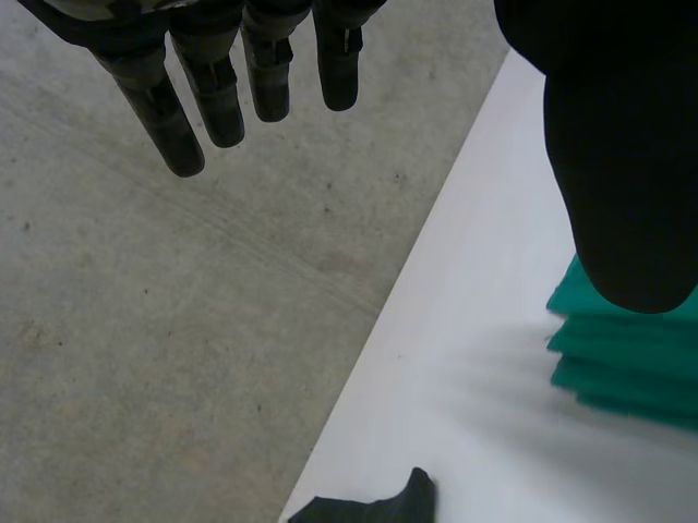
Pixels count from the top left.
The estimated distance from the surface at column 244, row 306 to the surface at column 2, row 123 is 402 mm.
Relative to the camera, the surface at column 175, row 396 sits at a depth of 589 mm.
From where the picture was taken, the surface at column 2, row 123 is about 565 mm away.
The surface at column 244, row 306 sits 626 mm from the camera.
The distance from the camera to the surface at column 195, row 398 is 596 mm.
